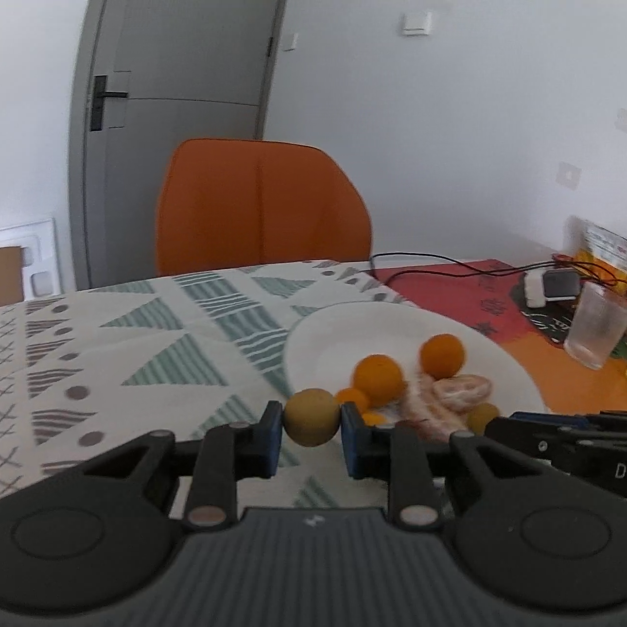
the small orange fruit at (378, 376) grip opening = 1.5 inches
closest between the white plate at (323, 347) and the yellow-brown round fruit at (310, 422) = The yellow-brown round fruit
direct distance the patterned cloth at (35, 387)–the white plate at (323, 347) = 9.1 inches
